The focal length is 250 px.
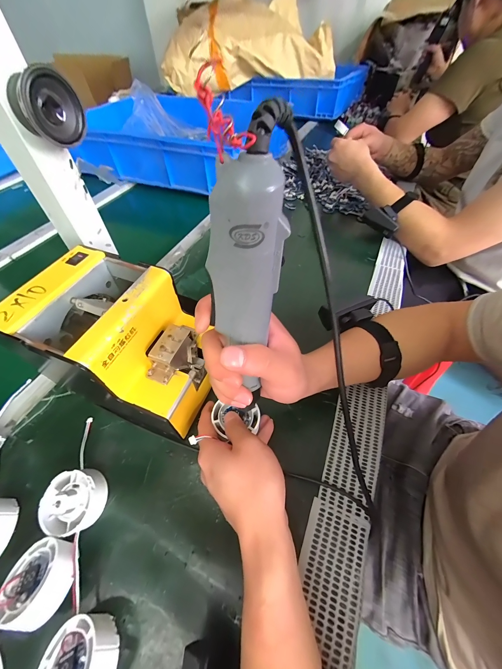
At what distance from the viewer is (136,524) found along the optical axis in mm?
246

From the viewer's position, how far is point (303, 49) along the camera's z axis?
98.5cm

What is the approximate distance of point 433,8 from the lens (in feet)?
3.628

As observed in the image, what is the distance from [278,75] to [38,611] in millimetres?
1527

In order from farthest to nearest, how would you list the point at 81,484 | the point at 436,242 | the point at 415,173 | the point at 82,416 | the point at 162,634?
the point at 415,173
the point at 436,242
the point at 82,416
the point at 81,484
the point at 162,634

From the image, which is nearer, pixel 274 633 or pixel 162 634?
pixel 274 633

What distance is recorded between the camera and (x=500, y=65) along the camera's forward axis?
67.9 cm

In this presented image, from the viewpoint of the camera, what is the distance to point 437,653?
0.313 metres

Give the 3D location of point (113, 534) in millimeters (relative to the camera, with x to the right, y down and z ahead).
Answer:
(-135, 196, 242)

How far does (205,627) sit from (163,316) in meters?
0.274

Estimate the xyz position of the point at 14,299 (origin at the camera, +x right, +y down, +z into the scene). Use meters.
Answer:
(-0.222, -0.032, 0.232)

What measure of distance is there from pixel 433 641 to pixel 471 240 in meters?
0.602

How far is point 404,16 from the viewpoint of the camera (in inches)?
43.70

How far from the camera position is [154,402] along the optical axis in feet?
0.799

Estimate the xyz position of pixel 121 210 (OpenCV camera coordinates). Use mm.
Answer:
(-437, -418, 840)

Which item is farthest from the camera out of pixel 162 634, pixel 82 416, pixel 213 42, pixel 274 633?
pixel 213 42

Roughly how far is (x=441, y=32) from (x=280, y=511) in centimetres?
167.4

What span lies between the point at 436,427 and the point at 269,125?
20.85 inches

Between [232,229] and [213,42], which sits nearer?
[232,229]

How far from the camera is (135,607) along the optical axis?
21.5 cm

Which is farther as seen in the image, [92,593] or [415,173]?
[415,173]

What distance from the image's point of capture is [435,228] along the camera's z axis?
0.476 metres

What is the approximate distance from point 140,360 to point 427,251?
56.1 centimetres
